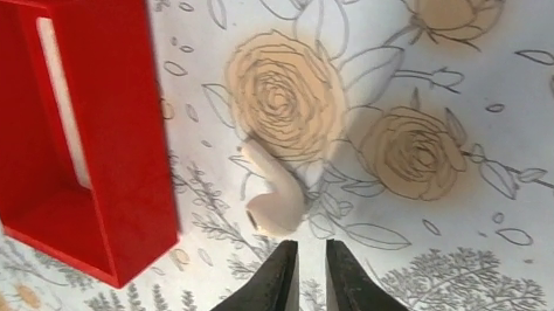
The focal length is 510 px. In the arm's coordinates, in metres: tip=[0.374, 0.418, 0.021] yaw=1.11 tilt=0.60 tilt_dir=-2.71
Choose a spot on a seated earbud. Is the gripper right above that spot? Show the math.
Seated earbud: pixel (277, 211)
Going straight down, the gripper lands at: (332, 227)
Gap right in the image ≈ -0.016 m
Gap up in the image ≈ 0.005 m
Image right, in the arm's axes = (cos(yaw), sin(yaw)) = (cos(1.11), sin(1.11)) = (0.445, 0.896)
Image up, in the arm's axes = (-sin(yaw), cos(yaw)) = (-0.896, 0.445)
Move = gap right · image right + gap up · image up = -0.016 · (0.445, 0.896) + 0.005 · (-0.896, 0.445) = (-0.012, -0.012) m
Target = tip + move = (0.374, 0.418) + (-0.012, -0.012) = (0.362, 0.406) m
Length of the move = √((-0.012)² + (-0.012)²) = 0.017 m
Lined up (within 0.02 m)? 0.017 < 0.02, so yes
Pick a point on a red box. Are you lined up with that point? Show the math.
Red box: pixel (1, 83)
Going straight down, the gripper lands at: (332, 227)
Gap right in the image ≈ -0.124 m
Gap up in the image ≈ 0.034 m
Image right, in the arm's axes = (cos(yaw), sin(yaw)) = (cos(1.11), sin(1.11)) = (0.445, 0.896)
Image up, in the arm's axes = (-sin(yaw), cos(yaw)) = (-0.896, 0.445)
Move = gap right · image right + gap up · image up = -0.124 · (0.445, 0.896) + 0.034 · (-0.896, 0.445) = (-0.086, -0.096) m
Target = tip + move = (0.374, 0.418) + (-0.086, -0.096) = (0.288, 0.322) m
Length of the move = √((-0.086)² + (-0.096)²) = 0.129 m
Lined up (within 0.02 m)? 0.129 ≥ 0.02, so no
